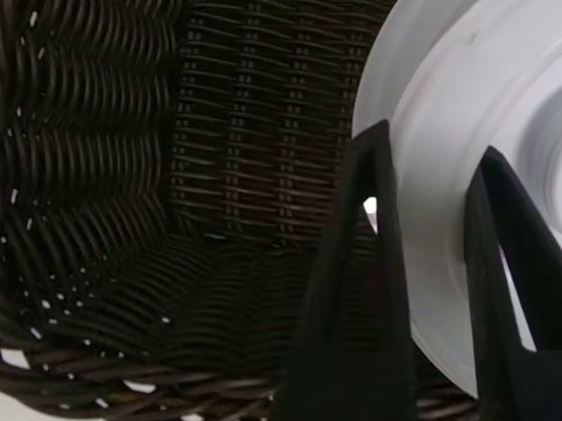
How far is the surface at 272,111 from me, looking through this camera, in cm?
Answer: Around 26.0 cm.
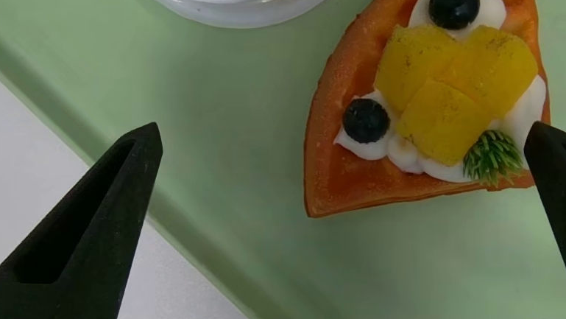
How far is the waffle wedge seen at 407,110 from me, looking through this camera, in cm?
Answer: Around 12.6 cm.
